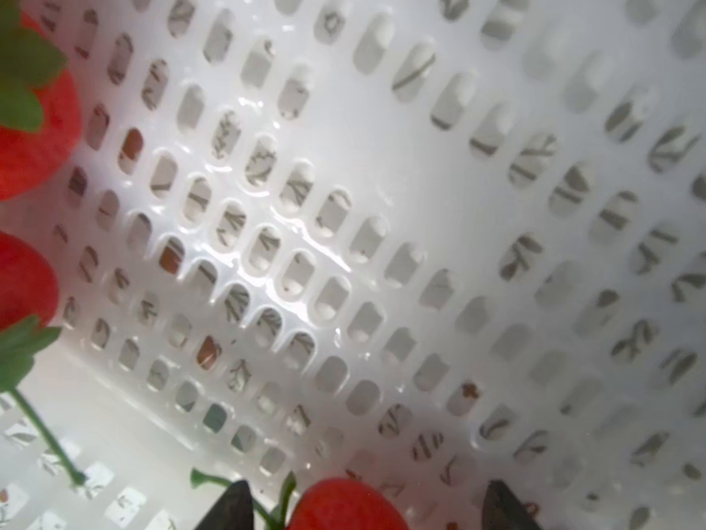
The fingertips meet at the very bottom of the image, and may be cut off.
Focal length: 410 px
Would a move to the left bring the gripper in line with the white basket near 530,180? No
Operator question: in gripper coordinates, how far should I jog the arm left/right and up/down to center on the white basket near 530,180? 3.1 centimeters to the right; 6.6 centimeters up
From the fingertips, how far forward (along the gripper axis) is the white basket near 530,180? 2.0 centimeters
